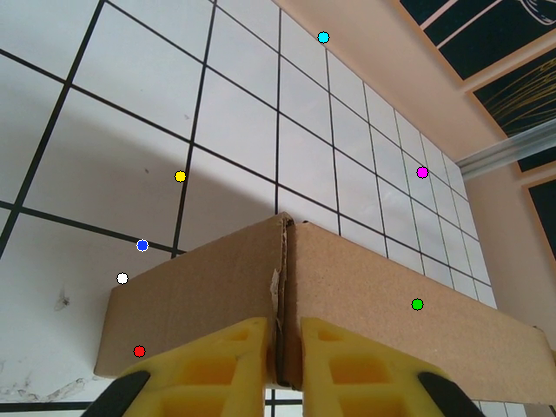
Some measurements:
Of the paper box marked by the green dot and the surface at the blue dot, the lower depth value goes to the paper box marked by the green dot.
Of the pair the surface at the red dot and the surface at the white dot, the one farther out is the surface at the white dot.
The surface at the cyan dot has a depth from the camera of 0.554 m.
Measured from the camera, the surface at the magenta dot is 0.655 m away.
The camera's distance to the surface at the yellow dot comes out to 0.281 m.
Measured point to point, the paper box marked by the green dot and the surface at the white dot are 0.178 m apart.
